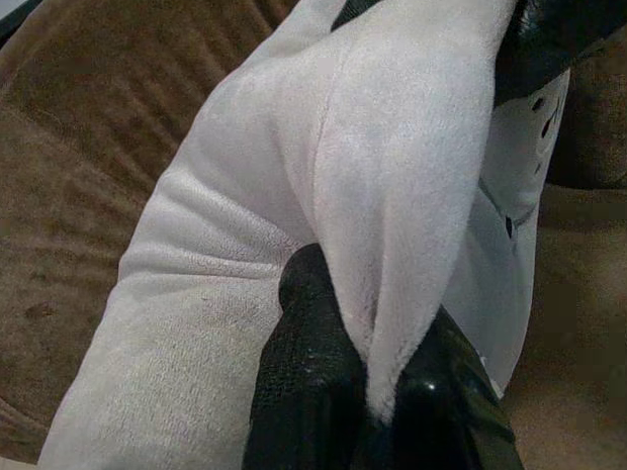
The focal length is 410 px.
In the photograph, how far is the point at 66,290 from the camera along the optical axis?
19.63 inches

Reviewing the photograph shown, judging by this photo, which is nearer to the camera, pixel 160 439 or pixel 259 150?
pixel 160 439

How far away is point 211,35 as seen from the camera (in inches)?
19.90

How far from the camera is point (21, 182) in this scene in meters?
0.48

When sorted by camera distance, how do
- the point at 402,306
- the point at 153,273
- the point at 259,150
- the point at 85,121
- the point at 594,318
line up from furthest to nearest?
the point at 85,121, the point at 594,318, the point at 153,273, the point at 259,150, the point at 402,306

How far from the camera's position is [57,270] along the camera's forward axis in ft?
1.62

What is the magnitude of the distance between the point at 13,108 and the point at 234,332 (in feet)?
1.74

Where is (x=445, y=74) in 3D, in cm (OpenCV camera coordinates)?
(1.9, -2.3, 6.0)

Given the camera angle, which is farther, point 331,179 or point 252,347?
point 252,347

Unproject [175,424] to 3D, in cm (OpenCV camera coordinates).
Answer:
(-2.7, 3.7, 8.1)

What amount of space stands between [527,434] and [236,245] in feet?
1.26

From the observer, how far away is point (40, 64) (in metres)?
0.47

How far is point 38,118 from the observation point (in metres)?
0.48

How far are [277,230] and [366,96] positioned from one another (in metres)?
0.05

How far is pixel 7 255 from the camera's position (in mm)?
474

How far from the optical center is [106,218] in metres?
0.52

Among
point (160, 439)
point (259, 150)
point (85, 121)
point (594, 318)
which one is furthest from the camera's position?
point (85, 121)

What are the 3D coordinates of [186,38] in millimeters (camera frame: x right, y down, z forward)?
(-154, -239, 501)

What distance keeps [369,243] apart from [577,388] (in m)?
0.42

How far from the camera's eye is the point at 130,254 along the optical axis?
0.492 ft

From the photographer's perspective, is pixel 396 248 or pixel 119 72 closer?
pixel 396 248

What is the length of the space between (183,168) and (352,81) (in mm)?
91

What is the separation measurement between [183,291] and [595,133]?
47.5 cm
